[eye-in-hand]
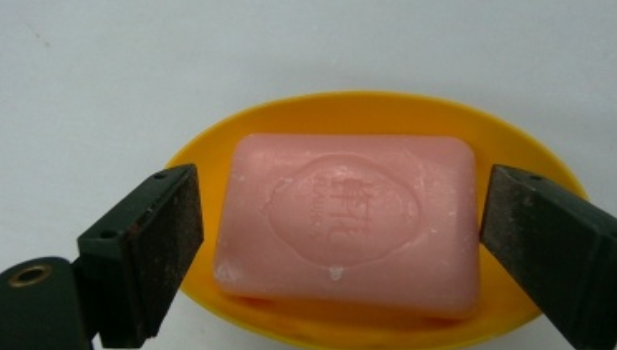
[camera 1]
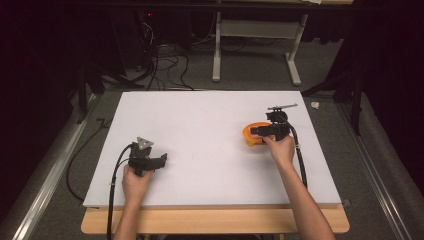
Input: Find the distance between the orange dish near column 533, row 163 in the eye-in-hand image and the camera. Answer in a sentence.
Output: The orange dish near column 533, row 163 in the eye-in-hand image sits 0.089 m from the camera.
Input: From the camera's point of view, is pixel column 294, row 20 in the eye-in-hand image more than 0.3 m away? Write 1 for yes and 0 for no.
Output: 0
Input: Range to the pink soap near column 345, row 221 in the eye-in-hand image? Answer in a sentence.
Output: The pink soap near column 345, row 221 in the eye-in-hand image is at a depth of 0.103 m.
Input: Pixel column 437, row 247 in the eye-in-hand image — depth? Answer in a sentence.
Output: The camera is separated from pixel column 437, row 247 in the eye-in-hand image by 0.097 m.
